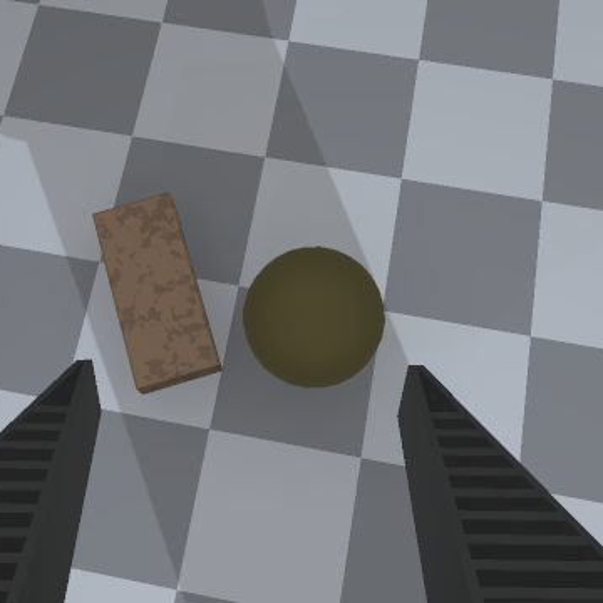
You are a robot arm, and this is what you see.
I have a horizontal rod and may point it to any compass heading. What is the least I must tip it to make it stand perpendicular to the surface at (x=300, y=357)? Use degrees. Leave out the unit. 41
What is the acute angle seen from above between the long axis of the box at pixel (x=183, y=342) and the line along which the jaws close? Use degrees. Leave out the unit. 73
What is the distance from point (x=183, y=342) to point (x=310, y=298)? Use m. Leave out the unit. 0.045
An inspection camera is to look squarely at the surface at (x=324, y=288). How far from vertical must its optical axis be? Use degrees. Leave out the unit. 9
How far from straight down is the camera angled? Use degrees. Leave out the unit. 16
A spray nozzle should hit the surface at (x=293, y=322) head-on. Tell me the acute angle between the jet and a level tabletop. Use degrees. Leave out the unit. 64
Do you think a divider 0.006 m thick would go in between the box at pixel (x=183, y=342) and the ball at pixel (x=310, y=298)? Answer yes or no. yes
